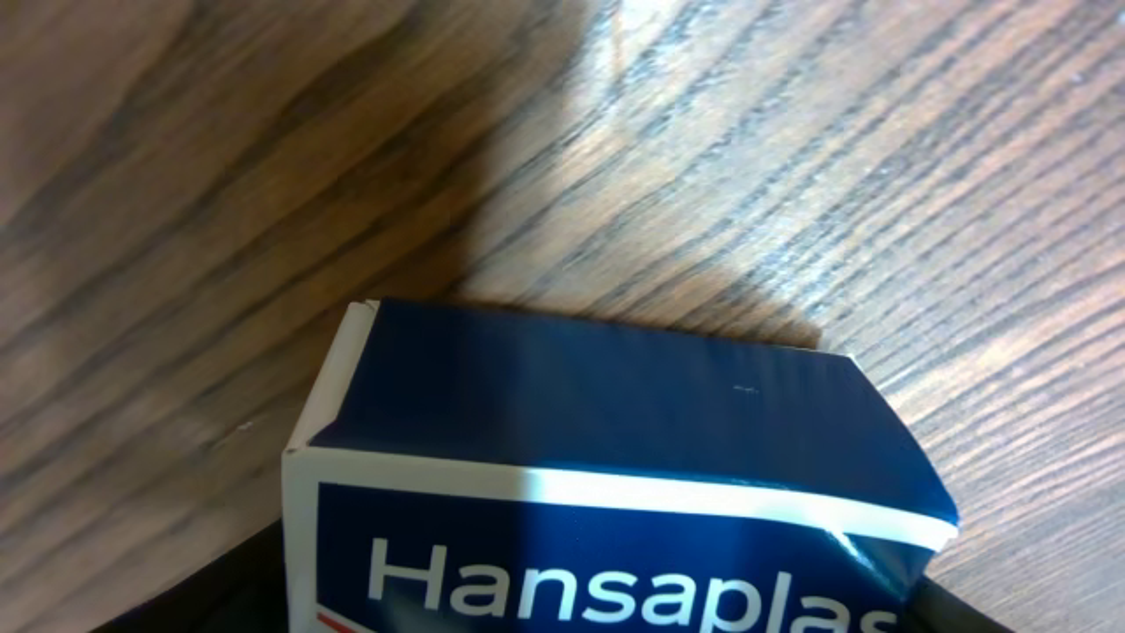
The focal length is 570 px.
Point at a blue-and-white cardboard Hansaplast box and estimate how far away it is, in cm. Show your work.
Location: (614, 459)
Endpoints: (283, 465), (930, 465)
Size in pixels = 930 - 283 = 647 px
True size ≈ 7.1 cm
Distance = focal length × true size / size in pixels = 570 × 7.1 / 647 = 6.3 cm
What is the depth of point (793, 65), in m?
0.075
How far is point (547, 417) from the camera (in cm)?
6.3
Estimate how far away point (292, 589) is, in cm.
5.9
